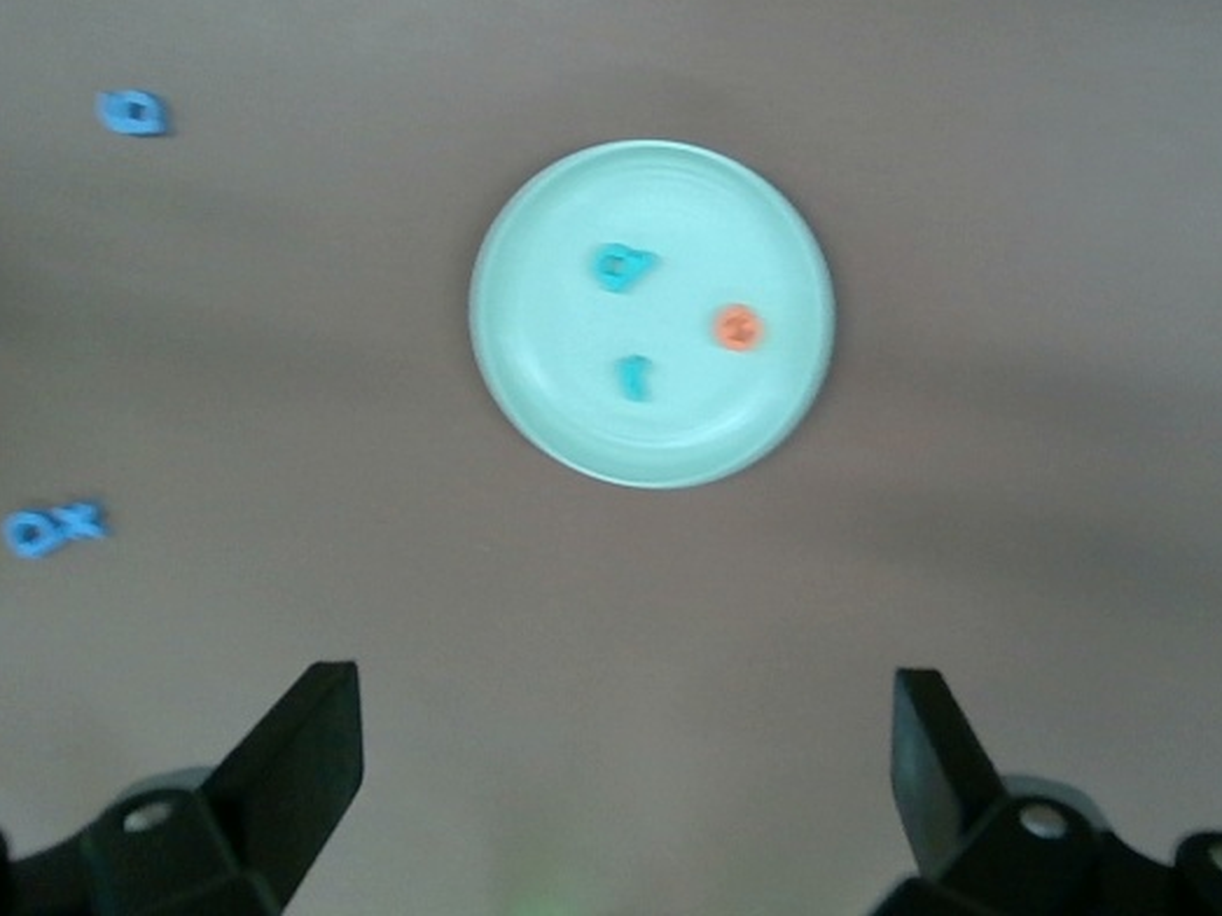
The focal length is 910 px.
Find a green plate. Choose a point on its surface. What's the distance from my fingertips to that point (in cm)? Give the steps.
Where the fingertips would meet: at (635, 688), depth ~ 16.4 cm
Green plate: at (655, 302), depth ~ 52.3 cm
Ahead = object depth - fingertip depth = 52.3 - 16.4 = 35.9 cm
Right of the fingertips ~ -1.2 cm
Down from the fingertips ~ -9.2 cm
Total distance = sqrt(ahead**2 + right**2 + down**2) = sqrt(35.9**2 + (-1.2)**2 + (-9.2)**2) = 37.1 cm
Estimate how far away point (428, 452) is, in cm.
56.1
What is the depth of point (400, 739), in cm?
61.6
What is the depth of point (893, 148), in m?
0.498
